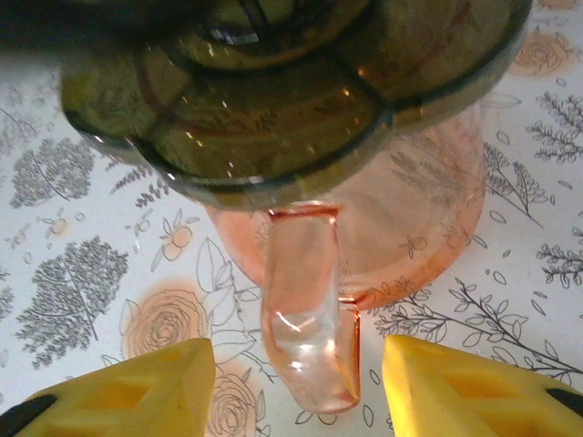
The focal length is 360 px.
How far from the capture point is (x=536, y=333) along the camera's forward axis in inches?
4.46

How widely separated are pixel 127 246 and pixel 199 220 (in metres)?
0.040

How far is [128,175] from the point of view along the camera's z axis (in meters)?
0.198

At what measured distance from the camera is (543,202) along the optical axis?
0.130 metres

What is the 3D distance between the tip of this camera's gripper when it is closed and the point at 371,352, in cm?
4.2

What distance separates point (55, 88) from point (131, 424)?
28.6 centimetres

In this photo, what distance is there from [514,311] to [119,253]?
170 mm

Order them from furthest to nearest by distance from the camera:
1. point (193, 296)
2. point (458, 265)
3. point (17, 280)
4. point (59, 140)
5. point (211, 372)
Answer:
point (59, 140), point (17, 280), point (193, 296), point (458, 265), point (211, 372)

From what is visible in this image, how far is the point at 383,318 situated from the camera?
0.128m

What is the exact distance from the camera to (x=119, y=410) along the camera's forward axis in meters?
0.060

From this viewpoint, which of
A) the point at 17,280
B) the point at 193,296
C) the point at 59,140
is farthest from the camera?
the point at 59,140

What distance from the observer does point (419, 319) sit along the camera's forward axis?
0.125m

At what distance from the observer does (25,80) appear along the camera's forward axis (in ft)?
0.914

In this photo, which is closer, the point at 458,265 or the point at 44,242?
the point at 458,265

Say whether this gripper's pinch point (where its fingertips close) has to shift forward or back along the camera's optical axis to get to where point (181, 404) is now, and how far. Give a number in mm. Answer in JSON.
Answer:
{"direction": "back", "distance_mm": 24}

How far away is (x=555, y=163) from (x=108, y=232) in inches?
8.05

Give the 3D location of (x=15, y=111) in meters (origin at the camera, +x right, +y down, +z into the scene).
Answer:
(-0.207, -0.080, 0.262)

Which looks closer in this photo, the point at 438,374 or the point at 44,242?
the point at 438,374

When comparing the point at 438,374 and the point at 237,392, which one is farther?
the point at 237,392

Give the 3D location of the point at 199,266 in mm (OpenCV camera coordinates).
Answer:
(-43, 22, 159)

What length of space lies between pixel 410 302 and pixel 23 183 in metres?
0.238

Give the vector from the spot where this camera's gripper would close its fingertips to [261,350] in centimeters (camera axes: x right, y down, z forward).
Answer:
(-1.3, 1.5, 4.2)

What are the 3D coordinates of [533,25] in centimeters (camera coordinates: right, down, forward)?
(11.4, -9.2, 16.7)

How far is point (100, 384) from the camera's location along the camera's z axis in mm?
68

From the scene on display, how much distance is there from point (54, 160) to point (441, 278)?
23.3 cm

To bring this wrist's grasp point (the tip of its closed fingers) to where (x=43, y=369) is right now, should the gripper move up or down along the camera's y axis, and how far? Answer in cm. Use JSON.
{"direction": "down", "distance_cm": 3.2}

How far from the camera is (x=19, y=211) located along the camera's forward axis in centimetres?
21.0
